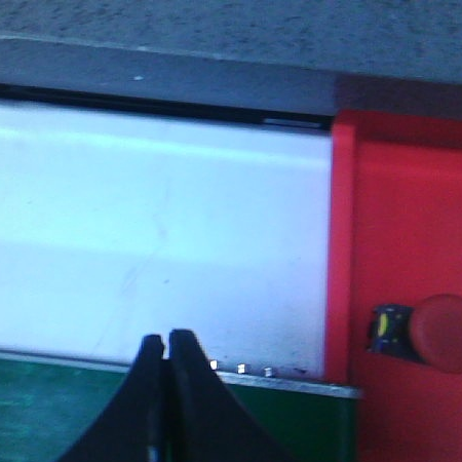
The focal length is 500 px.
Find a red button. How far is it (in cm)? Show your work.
Pixel: (451, 333)
Edge pixels: (451, 295), (451, 373)
Size in the image = 373 - 295 = 78 px
Real size ≈ 3.7 cm
Depth = focal length × real size / size in the image = 500 × 3.7 / 78 = 23.7 cm
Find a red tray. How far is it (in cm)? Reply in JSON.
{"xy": [414, 180], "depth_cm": 34.0}
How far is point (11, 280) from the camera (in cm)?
33.8
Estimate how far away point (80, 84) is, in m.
0.332
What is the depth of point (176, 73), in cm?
28.5
